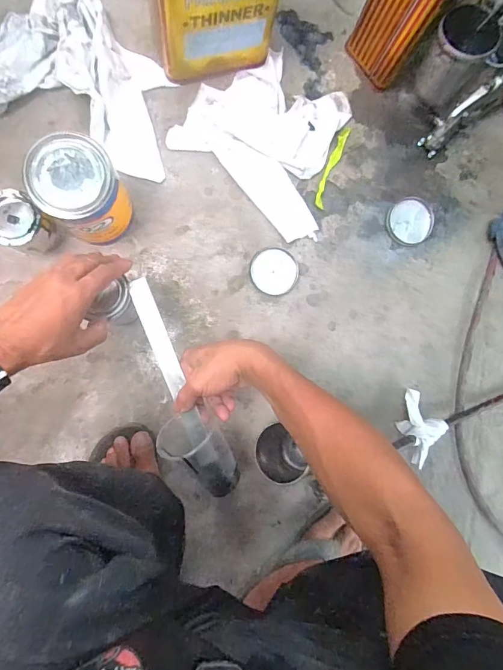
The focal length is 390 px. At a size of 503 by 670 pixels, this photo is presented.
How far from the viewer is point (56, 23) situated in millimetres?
544

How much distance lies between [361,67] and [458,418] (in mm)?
593

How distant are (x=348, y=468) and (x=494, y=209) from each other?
555mm

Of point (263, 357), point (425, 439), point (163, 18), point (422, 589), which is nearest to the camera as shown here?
point (422, 589)

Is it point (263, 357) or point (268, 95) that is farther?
point (268, 95)

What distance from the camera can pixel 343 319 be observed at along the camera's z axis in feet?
2.09

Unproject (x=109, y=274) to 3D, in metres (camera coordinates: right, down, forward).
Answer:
(-0.152, -0.065, 0.414)

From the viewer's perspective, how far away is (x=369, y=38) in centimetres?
57.0

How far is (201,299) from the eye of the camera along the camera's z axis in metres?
0.61

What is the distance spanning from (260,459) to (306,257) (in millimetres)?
320

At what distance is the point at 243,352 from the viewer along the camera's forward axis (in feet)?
1.39

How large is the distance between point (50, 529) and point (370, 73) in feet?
2.38

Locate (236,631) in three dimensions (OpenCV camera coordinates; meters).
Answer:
(-0.013, 0.271, 0.353)

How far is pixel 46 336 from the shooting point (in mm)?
377

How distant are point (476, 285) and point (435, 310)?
8.1cm

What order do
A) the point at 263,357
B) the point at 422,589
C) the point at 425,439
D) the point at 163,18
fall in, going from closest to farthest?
1. the point at 422,589
2. the point at 263,357
3. the point at 163,18
4. the point at 425,439

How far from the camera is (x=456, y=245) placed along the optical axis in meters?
0.66

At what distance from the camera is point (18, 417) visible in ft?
1.89

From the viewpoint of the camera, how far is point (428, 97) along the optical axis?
22.40 inches

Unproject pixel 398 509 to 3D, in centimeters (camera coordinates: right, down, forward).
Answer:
(11.8, 14.0, 31.0)

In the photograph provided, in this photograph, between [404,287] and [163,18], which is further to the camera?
[404,287]

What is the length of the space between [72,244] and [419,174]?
57.2 cm

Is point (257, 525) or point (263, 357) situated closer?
point (263, 357)
